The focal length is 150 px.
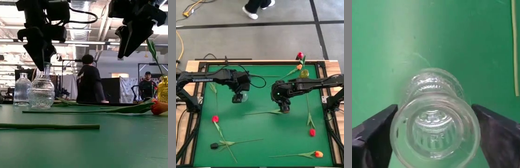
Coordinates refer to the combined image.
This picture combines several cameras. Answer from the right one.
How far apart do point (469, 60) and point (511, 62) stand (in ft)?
0.188

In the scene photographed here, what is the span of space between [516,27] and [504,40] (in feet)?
0.072

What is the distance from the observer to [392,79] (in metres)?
0.213

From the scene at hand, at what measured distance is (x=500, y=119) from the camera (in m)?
0.083

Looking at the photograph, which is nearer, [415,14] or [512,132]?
[512,132]

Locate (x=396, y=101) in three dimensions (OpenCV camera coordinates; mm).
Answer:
(-58, 26, 217)

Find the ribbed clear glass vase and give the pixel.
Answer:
(434, 122)

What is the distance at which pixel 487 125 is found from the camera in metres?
0.087

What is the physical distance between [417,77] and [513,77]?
13.3 cm

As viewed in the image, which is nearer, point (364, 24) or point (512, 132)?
point (512, 132)

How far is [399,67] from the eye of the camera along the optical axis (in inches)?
8.30

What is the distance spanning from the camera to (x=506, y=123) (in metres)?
0.079

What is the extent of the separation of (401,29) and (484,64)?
0.408ft

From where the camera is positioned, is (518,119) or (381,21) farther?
(518,119)

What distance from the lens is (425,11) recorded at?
0.668ft

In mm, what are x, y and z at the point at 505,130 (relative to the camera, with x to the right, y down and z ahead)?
(32, 21, 72)

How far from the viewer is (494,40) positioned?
0.212m

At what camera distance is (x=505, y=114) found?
0.225m
